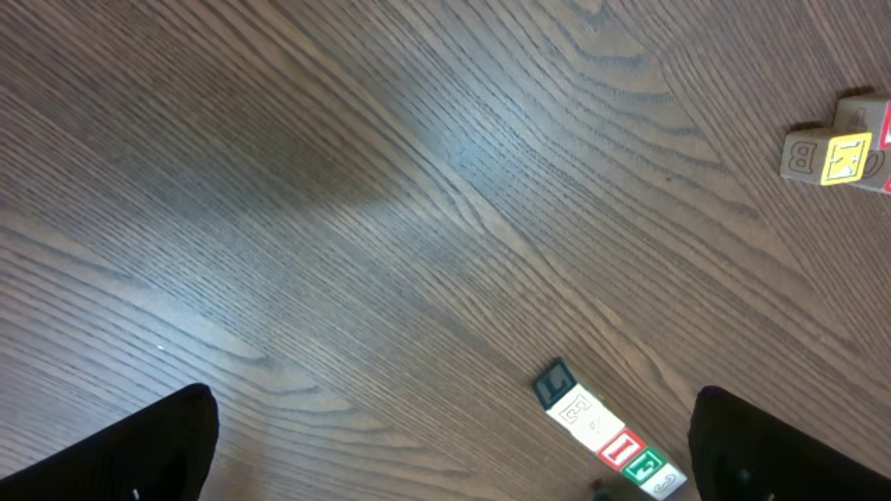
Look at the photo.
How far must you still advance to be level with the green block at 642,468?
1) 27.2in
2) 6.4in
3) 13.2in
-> 2
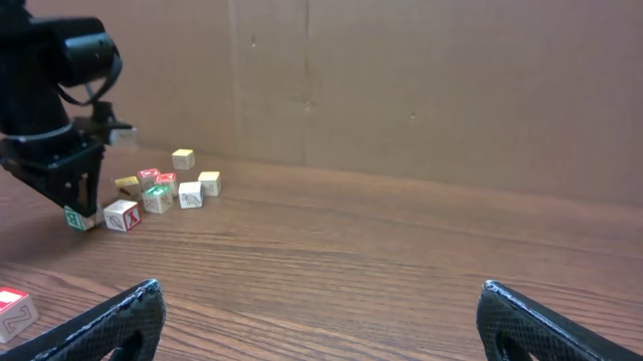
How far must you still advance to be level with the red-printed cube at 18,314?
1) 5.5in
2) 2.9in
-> 1
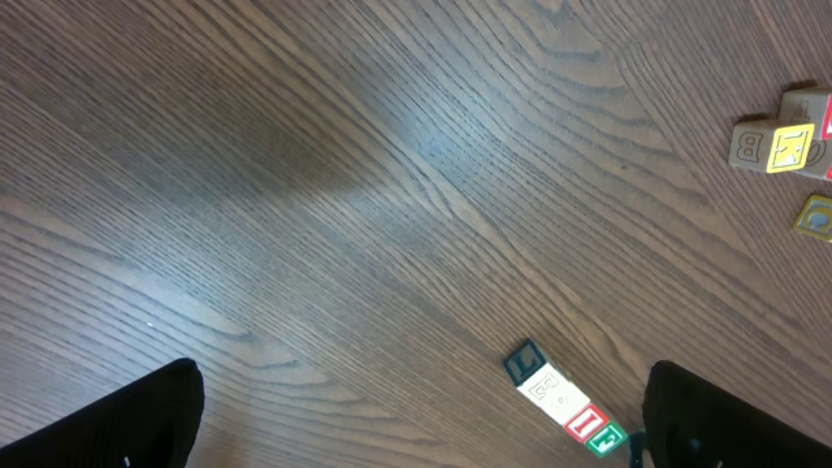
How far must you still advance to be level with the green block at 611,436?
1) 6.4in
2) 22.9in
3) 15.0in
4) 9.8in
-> 1
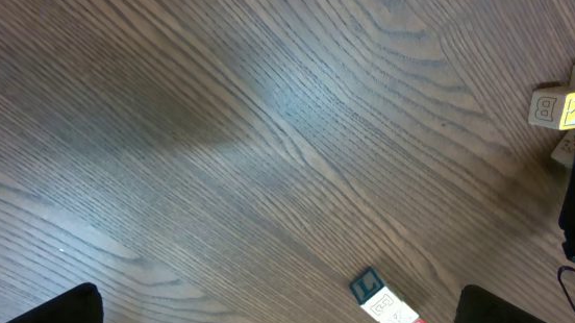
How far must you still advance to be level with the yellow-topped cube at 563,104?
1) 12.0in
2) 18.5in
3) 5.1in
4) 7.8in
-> 4
